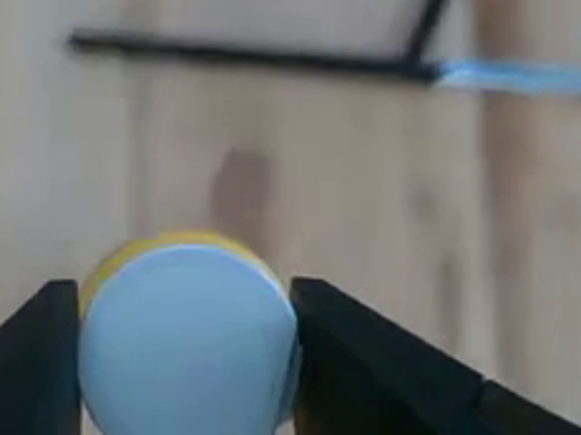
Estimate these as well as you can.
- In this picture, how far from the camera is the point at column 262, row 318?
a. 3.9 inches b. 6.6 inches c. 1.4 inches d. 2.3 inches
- a.
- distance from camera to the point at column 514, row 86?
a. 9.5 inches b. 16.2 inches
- a.
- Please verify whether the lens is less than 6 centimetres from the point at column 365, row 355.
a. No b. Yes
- a.
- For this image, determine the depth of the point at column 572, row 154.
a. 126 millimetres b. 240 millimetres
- b.
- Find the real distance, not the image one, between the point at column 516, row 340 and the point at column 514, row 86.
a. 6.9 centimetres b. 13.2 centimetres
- a.
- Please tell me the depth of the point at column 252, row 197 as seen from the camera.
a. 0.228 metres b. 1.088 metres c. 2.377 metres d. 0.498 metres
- a.
